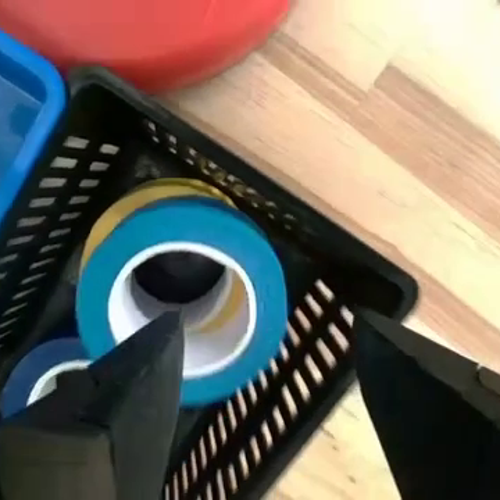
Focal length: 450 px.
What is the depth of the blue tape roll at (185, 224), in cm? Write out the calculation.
Real size ≈ 5.4 cm
Edges: (95, 248), (278, 342)
Size in the image = √((278 − 95)² + (342 − 248)²) = 206 px
Depth = focal length × real size / size in the image = 450 × 5.4 / 206 = 11.8 cm
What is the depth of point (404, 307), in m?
0.120
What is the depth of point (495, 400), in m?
0.063
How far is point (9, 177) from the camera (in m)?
0.110
